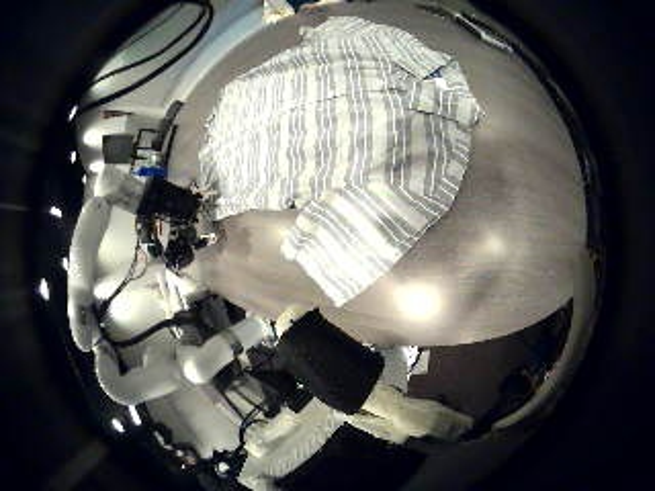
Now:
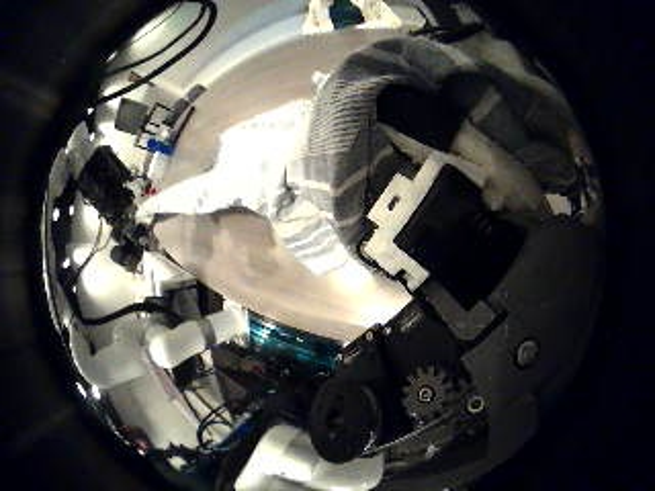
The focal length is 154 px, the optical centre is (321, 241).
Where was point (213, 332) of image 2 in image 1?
[239, 341]
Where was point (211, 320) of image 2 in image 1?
[235, 330]
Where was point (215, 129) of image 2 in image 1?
[199, 144]
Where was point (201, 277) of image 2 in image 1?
[218, 291]
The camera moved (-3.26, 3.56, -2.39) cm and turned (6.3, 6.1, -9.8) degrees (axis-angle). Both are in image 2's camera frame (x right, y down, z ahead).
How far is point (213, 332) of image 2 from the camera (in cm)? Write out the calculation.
In image 1: (239, 341)
Lens distortion: too large to triangulate
Depth: about 34.9 cm
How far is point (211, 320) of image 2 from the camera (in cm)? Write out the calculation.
In image 1: (235, 330)
Lens distortion: too large to triangulate
Depth: about 37.4 cm
